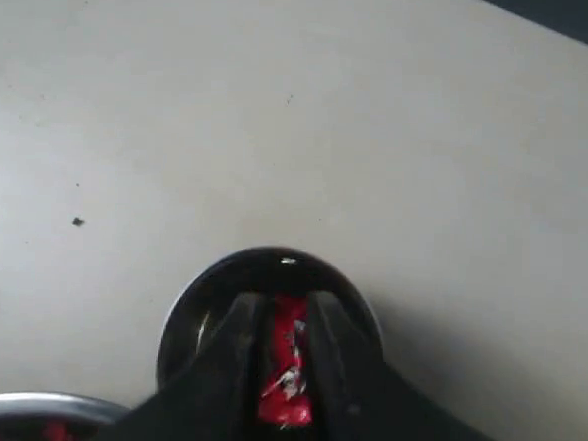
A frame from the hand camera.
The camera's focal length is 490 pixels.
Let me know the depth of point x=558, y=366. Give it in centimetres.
21.0 cm
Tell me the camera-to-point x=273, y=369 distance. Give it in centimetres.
14.2 cm
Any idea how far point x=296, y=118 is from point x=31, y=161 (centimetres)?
13.8 cm
